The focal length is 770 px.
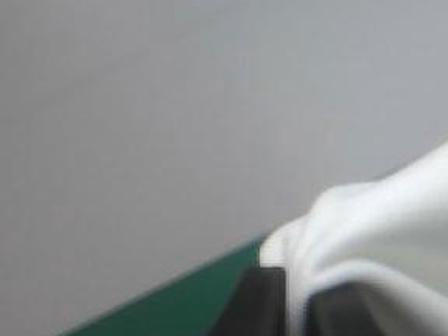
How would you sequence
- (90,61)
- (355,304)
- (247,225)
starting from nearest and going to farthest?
(355,304) → (247,225) → (90,61)

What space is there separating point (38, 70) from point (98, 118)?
0.431 m

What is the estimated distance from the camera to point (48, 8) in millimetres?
2878

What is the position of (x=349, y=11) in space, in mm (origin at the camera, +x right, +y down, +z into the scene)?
(360, -452, 2173)

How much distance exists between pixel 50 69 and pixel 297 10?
874mm

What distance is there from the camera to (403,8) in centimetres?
208.7

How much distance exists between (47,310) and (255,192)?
56.8cm

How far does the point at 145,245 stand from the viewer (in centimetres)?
192.0

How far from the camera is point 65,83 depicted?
8.281 ft

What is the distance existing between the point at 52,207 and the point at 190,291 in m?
1.508

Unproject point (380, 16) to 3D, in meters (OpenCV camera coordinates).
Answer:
(0.437, -0.426, 2.107)

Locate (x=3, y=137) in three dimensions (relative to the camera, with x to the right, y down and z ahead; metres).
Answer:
(-0.676, -0.097, 2.461)

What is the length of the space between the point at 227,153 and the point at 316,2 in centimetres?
58.9

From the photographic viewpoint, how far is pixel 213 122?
2.107m

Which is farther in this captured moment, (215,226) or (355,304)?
(215,226)

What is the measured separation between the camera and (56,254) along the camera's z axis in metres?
2.031

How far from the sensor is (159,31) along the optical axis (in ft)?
8.202

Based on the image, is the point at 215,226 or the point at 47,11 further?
the point at 47,11

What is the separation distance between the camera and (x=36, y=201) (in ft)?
7.208

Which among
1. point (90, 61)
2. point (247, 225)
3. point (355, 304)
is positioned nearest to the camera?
point (355, 304)

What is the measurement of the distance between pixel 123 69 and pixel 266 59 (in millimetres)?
510

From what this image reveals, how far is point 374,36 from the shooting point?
2.061 meters
